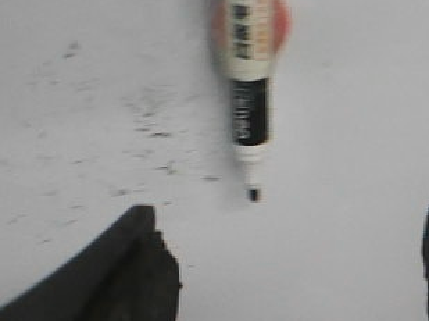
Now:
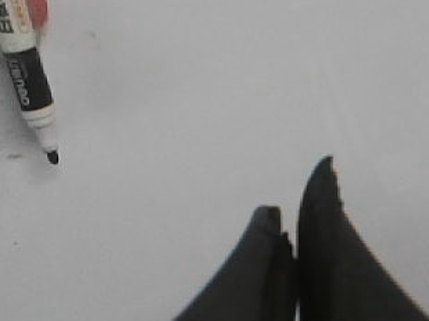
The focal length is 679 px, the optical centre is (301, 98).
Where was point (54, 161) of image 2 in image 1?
[253, 199]
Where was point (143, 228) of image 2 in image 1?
[326, 280]
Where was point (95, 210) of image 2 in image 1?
[280, 252]
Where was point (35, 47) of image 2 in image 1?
[268, 77]
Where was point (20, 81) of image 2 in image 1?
[242, 112]
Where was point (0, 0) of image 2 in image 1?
[245, 22]
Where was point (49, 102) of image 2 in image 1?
[266, 138]
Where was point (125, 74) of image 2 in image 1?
[350, 114]
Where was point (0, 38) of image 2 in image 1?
[234, 62]
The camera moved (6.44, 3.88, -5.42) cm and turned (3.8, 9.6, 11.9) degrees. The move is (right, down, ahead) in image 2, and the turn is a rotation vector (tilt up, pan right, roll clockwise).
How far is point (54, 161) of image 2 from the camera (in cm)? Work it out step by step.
In image 1: (253, 199)
Lens distortion: small
Without the rotation = (253, 199) rotated by (-3.8, -9.6, -11.9) degrees = (163, 268)
Disparity in x = 163 - 54 = 109 px
Pixels from centre = 163 - 301 = -138 px
Depth = (focal length · move right - pixels from centre · move ahead) / disparity = (679 · 6.44 - (-138) · (-5.42)) / 109 = (4372.76 - 747.96) / 109 = 3624.8 / 109 = 33.3 cm
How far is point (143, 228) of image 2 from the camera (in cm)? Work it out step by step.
In image 1: (326, 280)
Lens distortion: small
Without the rotation = (326, 280) rotated by (-3.8, -9.6, -11.9) degrees = (255, 332)
Disparity in x = 255 - 143 = 112 px
Pixels from centre = 255 - 301 = -46 px
Depth = (focal length · move right - pixels from centre · move ahead) / disparity = (679 · 6.44 - (-46) · (-5.42)) / 112 = (4372.76 - 249.32) / 112 = 4123.44 / 112 = 36.8 cm
